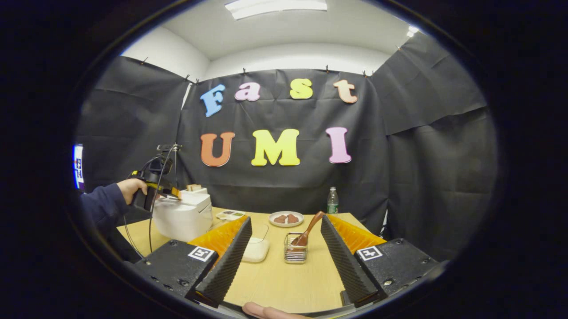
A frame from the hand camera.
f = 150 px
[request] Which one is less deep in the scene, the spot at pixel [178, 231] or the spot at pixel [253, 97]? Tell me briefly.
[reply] I'd say the spot at pixel [178, 231].
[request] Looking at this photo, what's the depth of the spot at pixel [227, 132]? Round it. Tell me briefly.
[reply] Somewhere near 40 in.
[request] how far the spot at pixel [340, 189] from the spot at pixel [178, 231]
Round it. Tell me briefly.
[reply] About 38 in apart.
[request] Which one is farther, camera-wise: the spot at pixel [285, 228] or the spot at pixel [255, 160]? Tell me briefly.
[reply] The spot at pixel [255, 160] is farther.
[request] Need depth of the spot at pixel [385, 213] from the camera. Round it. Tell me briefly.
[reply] Roughly 33 in from the viewpoint.
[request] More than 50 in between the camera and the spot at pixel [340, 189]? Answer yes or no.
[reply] no
